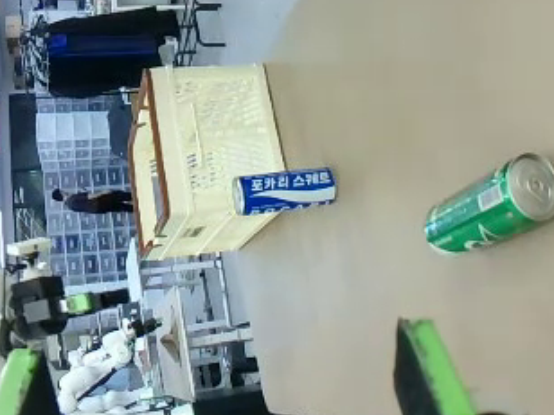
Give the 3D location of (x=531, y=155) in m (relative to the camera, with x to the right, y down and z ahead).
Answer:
(0.195, -0.036, 0.470)

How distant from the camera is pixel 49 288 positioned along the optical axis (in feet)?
3.022

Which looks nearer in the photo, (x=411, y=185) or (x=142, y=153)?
(x=411, y=185)

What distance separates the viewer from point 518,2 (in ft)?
1.579

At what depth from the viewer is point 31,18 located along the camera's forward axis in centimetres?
562.7

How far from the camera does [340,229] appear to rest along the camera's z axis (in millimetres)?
871

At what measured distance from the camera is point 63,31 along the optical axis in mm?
5085

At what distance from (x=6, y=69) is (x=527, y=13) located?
20.639 feet

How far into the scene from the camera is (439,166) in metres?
0.629

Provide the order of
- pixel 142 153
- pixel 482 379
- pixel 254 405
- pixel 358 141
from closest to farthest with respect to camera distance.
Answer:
pixel 482 379, pixel 358 141, pixel 142 153, pixel 254 405

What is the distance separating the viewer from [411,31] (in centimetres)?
64.2

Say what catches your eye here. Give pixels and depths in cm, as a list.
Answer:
- green can (493, 207): 47.7 cm
- basket (207, 139): 102.4 cm
- blue can (283, 193): 85.5 cm

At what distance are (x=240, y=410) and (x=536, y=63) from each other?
2.801 meters

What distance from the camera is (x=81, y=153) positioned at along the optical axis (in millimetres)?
5387

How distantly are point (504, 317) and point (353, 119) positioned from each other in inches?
13.36

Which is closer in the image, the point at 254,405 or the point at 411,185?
the point at 411,185

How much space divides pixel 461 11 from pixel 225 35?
14.259 feet

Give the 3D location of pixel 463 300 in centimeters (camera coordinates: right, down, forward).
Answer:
(18.3, 9.4, 61.8)
